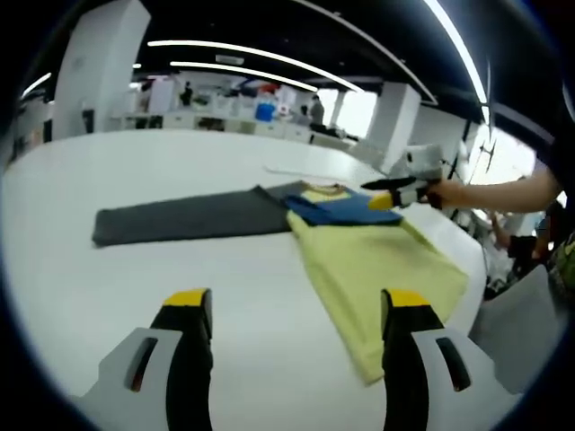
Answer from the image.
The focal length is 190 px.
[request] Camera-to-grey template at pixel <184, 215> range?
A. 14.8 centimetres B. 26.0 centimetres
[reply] B
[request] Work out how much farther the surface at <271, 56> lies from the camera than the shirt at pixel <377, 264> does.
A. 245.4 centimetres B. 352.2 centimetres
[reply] B
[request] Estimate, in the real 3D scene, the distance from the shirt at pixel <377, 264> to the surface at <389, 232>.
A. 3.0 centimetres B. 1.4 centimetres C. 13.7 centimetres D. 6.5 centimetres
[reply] C
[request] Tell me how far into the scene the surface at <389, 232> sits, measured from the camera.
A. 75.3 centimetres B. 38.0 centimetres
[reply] B
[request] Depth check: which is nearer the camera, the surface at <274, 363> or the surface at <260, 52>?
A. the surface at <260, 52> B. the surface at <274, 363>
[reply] B
